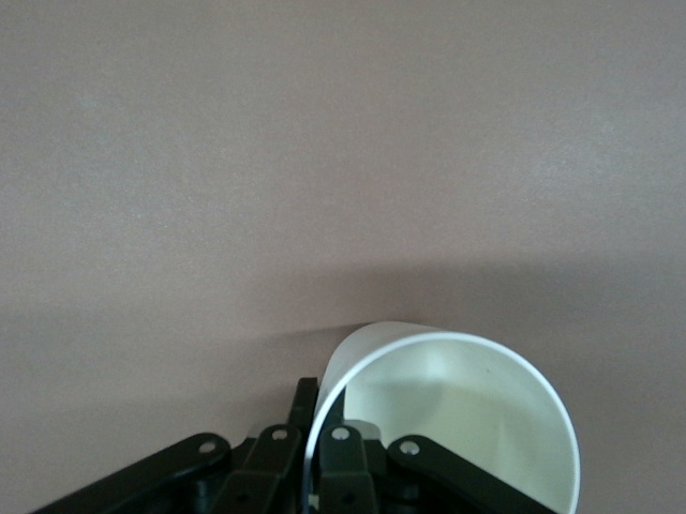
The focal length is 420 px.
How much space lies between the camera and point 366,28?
18.5cm

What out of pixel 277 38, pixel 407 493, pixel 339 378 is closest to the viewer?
pixel 407 493

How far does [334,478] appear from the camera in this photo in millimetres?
92

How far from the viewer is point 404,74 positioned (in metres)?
0.186

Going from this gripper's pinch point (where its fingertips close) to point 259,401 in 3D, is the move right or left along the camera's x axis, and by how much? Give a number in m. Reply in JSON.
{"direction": "left", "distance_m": 0.029}

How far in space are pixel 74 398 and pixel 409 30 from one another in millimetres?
224

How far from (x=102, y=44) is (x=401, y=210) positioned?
150 mm

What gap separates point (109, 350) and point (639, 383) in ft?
0.809

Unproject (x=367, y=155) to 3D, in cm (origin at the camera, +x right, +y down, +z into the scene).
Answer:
(0.9, -4.8, 18.7)

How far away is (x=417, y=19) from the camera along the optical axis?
7.31 inches

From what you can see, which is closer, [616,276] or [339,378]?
[339,378]

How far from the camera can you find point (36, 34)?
7.04 inches

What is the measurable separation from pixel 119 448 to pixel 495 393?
167mm

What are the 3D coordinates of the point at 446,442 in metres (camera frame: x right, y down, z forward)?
(0.045, 0.081, 0.185)

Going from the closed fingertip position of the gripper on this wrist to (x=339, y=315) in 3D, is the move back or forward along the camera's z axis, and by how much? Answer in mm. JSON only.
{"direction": "forward", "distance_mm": 24}

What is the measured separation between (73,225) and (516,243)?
0.654 feet

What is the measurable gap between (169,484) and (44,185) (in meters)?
0.151

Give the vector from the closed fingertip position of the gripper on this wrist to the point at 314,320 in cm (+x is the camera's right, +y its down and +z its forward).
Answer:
(-0.4, -3.6, 2.4)

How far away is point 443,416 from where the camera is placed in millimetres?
188

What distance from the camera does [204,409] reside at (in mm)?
187

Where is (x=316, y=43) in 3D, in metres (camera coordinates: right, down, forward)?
(-0.013, -0.097, 0.184)

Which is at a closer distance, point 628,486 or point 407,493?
point 407,493

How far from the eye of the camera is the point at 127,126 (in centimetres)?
18.2

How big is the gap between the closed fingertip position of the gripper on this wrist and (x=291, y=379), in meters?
0.030

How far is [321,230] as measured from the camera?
187 millimetres

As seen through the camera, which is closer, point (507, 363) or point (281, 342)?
point (507, 363)

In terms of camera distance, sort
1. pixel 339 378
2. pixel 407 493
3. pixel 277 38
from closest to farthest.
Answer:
pixel 407 493 → pixel 339 378 → pixel 277 38
